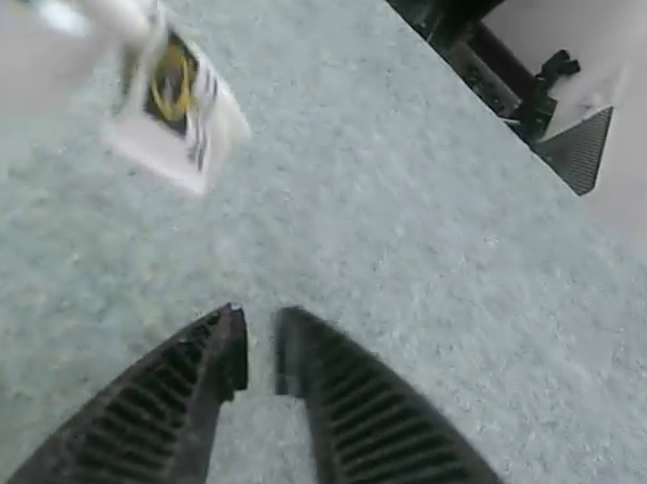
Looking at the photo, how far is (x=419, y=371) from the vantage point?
14.23 inches

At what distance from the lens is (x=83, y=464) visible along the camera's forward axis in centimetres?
8.4

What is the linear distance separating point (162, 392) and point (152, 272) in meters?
0.203

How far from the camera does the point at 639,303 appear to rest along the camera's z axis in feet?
1.660

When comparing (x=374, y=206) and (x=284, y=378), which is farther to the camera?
(x=374, y=206)

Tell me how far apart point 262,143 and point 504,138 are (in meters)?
0.224

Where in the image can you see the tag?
(174, 94)

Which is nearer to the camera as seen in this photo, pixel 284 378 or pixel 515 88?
pixel 284 378

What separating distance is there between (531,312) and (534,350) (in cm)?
2.7

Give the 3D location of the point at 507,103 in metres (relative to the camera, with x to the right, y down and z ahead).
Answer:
(0.451, -0.341, 1.504)

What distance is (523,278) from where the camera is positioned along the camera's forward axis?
440mm

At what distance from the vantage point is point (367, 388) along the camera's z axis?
0.107m

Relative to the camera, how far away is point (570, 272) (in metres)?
0.471

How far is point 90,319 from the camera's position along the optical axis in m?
0.274

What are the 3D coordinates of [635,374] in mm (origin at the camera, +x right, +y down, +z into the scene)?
(236, 100, 470)

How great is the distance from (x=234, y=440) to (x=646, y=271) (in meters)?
0.401

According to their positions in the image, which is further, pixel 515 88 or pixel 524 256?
pixel 515 88

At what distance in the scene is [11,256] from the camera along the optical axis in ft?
0.873
